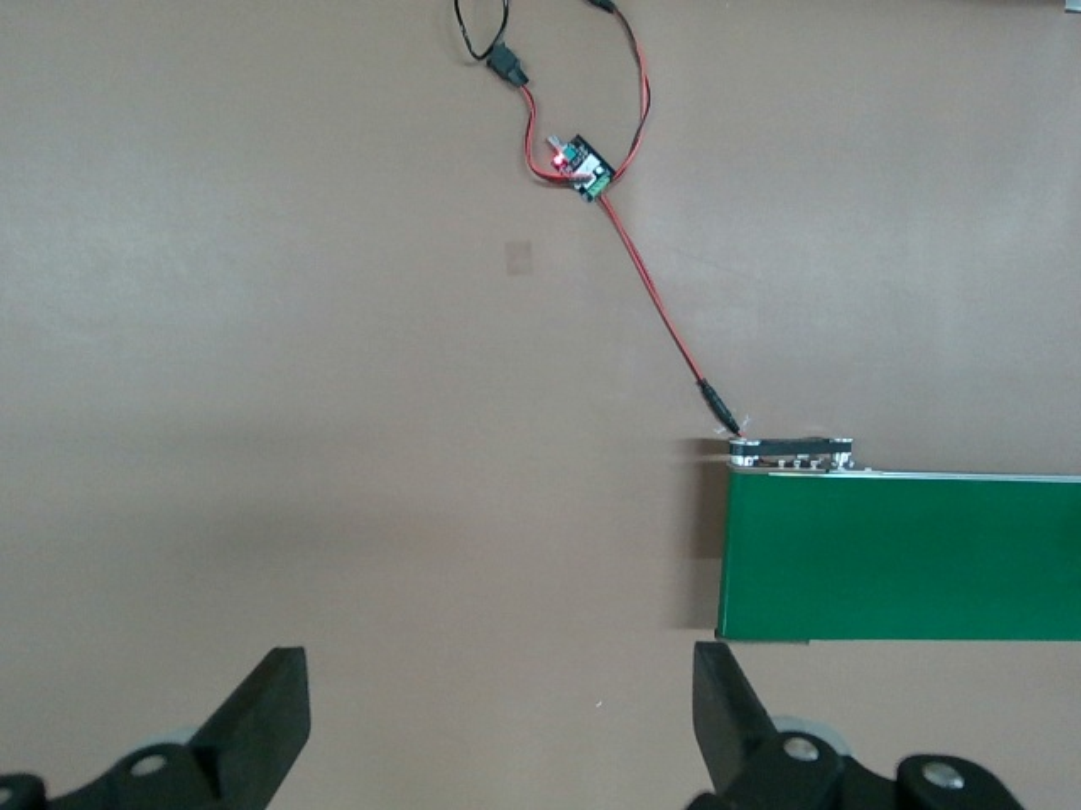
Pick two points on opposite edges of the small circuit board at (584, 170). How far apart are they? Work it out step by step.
Real size ≈ 6.6 cm
Opposite edges: (551, 137), (604, 189)
Size in pixels = √((604 − 551)² + (189 − 137)²) = 74 px
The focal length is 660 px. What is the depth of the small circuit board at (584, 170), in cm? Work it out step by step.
Depth = focal length × real size ÷ size in pixels = 660 × 6.6 ÷ 74 = 58.9 cm
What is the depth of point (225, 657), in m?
0.62
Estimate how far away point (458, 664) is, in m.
0.63
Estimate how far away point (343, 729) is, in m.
0.64
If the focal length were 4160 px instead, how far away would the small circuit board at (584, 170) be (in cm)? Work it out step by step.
Depth = focal length × real size ÷ size in pixels = 4160 × 6.6 ÷ 74 = 371.0 cm
